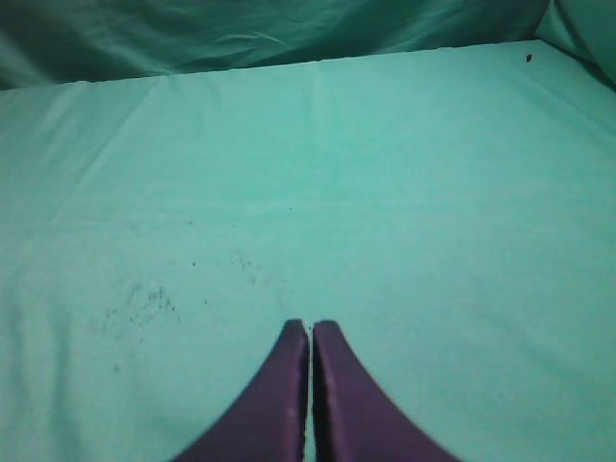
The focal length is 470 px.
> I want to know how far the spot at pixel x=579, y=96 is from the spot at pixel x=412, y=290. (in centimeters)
29.8
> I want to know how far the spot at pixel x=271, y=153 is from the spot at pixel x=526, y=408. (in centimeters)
30.7
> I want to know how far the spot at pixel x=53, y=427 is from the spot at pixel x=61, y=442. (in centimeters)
1.2
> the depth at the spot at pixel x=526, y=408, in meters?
0.229
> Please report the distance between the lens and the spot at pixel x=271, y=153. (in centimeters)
45.6
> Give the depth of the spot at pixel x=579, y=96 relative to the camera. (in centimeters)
45.6
